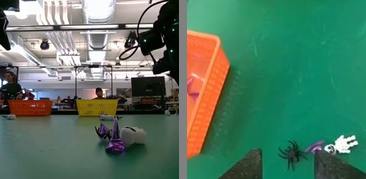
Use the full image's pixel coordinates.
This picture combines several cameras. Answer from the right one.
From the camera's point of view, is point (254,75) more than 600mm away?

no

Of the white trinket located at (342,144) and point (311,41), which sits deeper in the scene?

Point (311,41) is further.

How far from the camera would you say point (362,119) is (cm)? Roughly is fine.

Somewhere near 29cm.

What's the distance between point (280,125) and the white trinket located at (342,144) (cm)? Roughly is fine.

Looks like 7cm.

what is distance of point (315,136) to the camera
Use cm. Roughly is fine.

I'd estimate 29cm.

